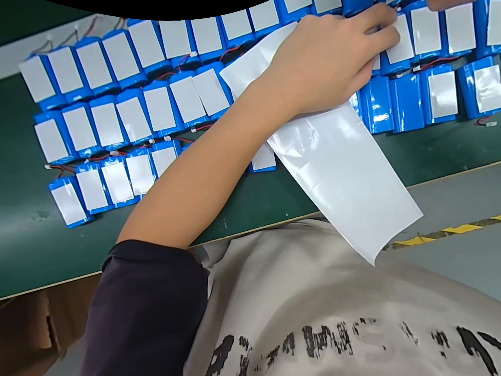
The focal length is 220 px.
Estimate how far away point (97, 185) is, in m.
0.286
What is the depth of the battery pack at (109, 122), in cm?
28.0
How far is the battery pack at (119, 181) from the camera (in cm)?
29.0
